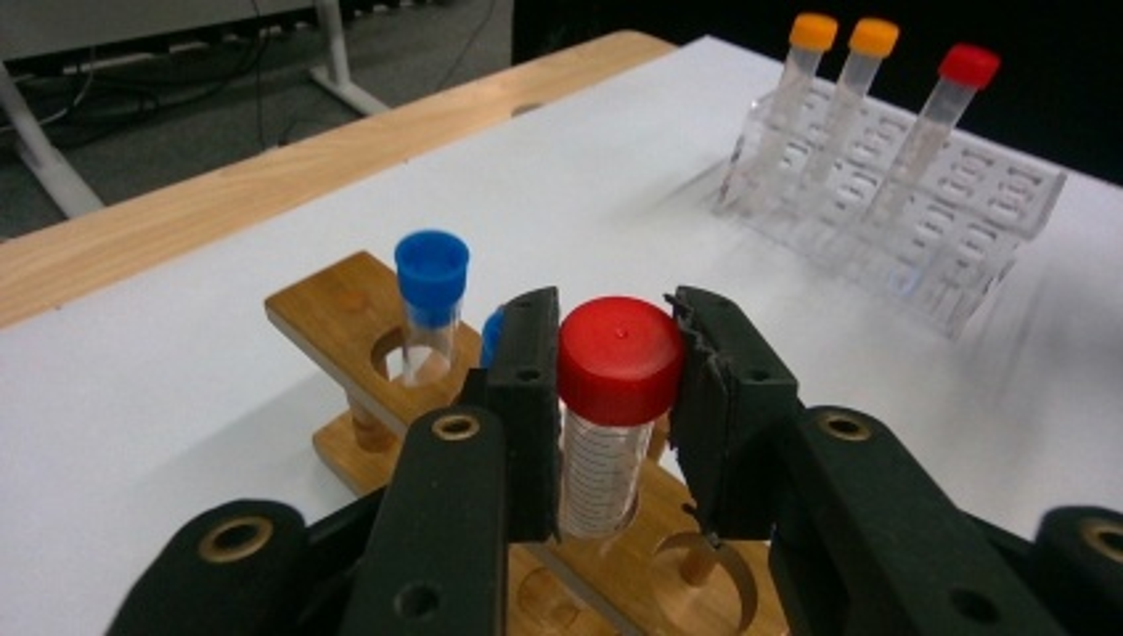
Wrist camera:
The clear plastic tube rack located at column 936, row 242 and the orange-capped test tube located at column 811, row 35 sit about 12.4 centimeters from each other.
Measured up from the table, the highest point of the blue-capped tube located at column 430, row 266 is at 12.2 centimeters.
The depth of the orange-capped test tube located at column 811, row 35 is 29.0 centimeters.
